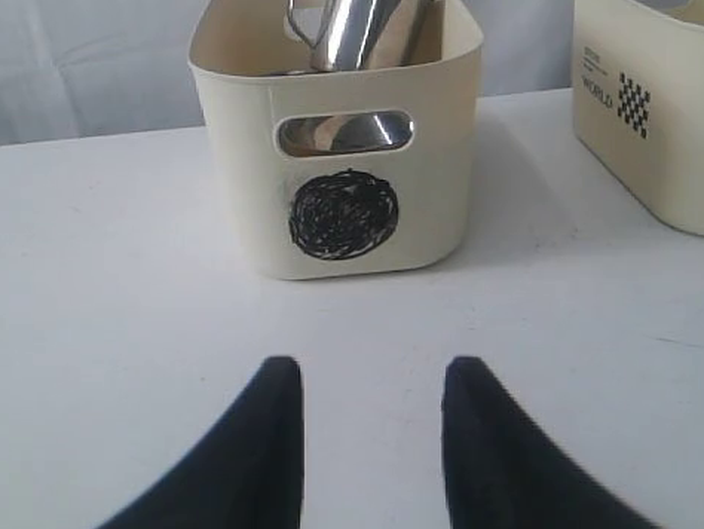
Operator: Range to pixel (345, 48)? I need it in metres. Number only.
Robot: 0.544
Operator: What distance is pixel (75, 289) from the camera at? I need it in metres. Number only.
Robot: 0.490
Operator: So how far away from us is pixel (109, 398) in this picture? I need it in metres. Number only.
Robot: 0.400
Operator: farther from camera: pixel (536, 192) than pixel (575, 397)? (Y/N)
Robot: Y.
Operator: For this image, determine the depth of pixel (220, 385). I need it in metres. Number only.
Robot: 0.403
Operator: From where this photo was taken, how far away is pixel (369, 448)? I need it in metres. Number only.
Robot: 0.360
